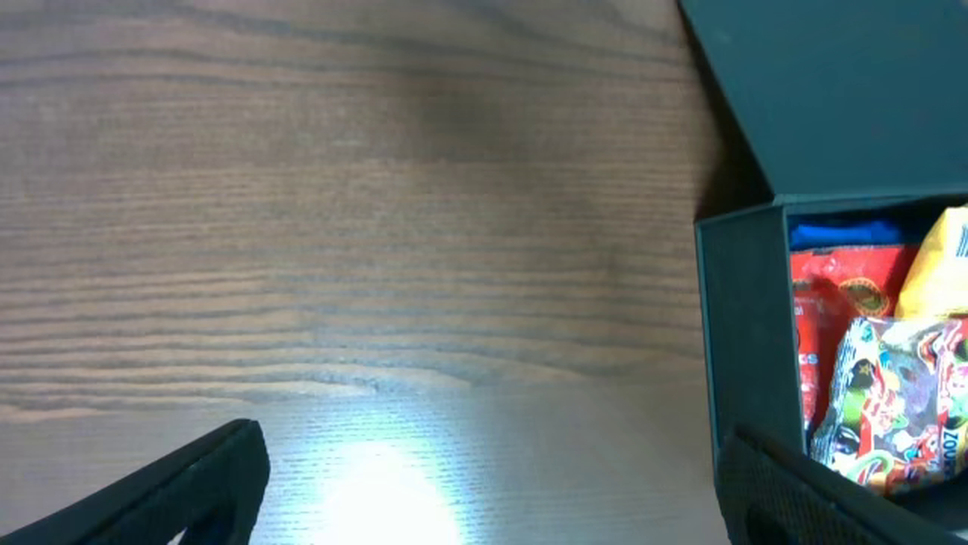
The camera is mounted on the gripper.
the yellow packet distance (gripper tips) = 30.9 cm
